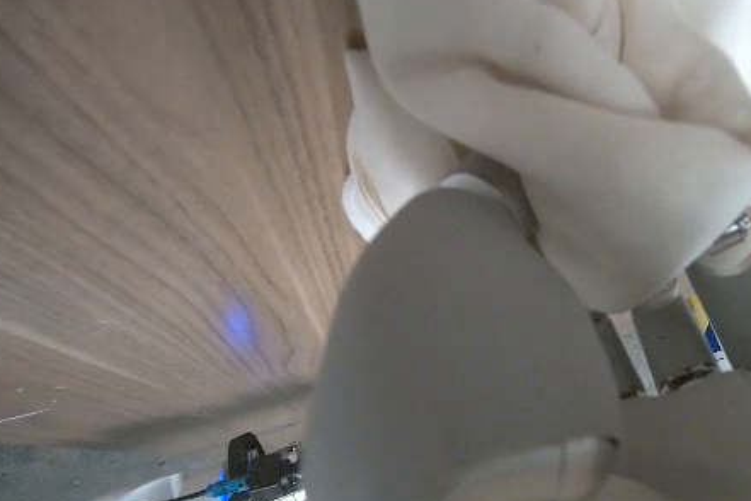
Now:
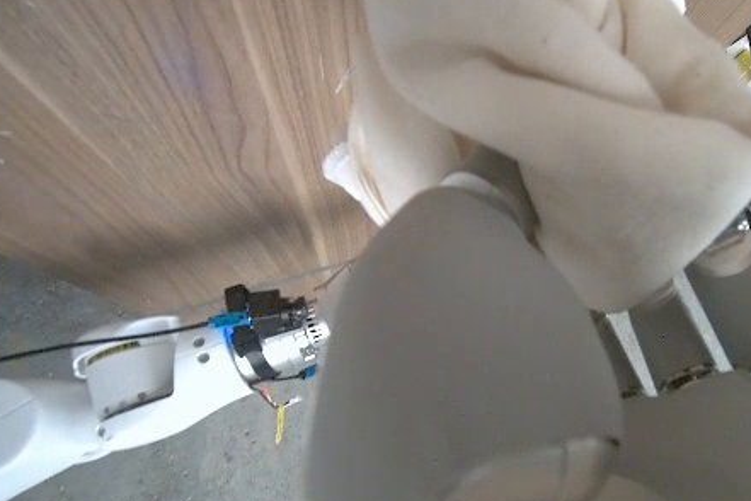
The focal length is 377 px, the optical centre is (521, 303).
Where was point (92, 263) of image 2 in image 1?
[128, 436]
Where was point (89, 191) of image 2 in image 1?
[134, 402]
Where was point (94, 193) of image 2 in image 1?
[139, 403]
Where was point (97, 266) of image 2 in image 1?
[132, 438]
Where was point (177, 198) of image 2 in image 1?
[219, 394]
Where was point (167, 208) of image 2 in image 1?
[208, 400]
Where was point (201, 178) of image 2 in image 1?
[245, 380]
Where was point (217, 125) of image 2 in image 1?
[266, 352]
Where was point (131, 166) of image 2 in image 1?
[178, 385]
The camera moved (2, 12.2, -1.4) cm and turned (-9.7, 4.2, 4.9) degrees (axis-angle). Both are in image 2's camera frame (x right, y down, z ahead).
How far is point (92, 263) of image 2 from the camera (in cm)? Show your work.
In image 1: (128, 436)
Lens distortion: small, but non-square pixels can throw off triangulation
Depth by eye ≈ 35.4 cm
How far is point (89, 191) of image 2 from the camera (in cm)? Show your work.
In image 1: (134, 402)
Lens distortion: small, but non-square pixels can throw off triangulation
Depth by eye ≈ 27.9 cm
